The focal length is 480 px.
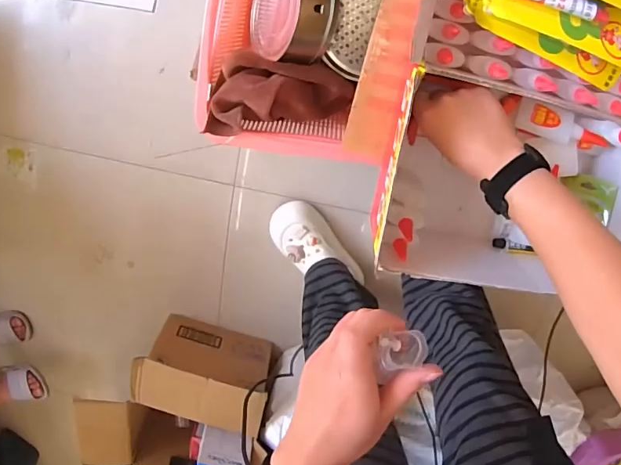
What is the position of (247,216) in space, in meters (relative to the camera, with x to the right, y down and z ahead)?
(-0.136, -0.033, 1.039)

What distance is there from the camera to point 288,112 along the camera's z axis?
0.60 metres

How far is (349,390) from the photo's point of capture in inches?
11.11

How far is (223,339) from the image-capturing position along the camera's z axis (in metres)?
1.12

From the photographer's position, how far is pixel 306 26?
522 millimetres

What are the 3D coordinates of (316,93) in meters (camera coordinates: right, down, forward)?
(0.005, -0.179, 0.609)

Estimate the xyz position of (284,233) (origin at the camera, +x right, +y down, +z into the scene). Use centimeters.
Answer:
(-5.3, 0.3, 98.8)

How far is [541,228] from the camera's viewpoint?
335mm

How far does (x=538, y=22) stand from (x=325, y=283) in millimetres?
712

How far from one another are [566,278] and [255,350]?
2.871 feet

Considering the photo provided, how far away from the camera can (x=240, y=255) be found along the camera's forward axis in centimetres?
108.1

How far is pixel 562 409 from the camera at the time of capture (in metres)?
0.86

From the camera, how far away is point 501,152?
1.230 feet

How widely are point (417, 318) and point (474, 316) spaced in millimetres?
110

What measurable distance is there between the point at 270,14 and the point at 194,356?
2.441 feet

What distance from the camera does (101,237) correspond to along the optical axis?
1103mm
